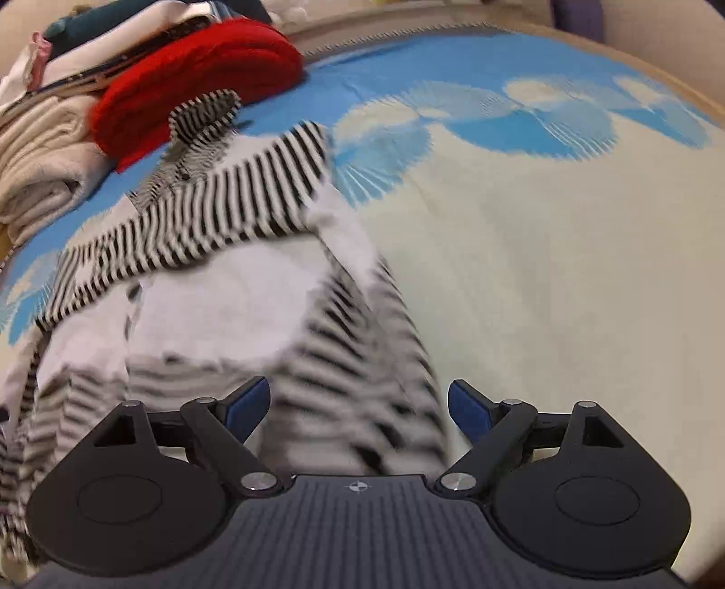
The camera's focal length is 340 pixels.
**Question:** How far off is the spot at (539,74) from whoever took this picture?
**Answer:** 49.8 cm

**Question:** Distance of the spot at (384,201) from the lens?
**Answer:** 31.6 cm

**Question:** Say which is more distant from the camera: the spot at (505,349) or the spot at (428,303).
**Answer:** the spot at (428,303)

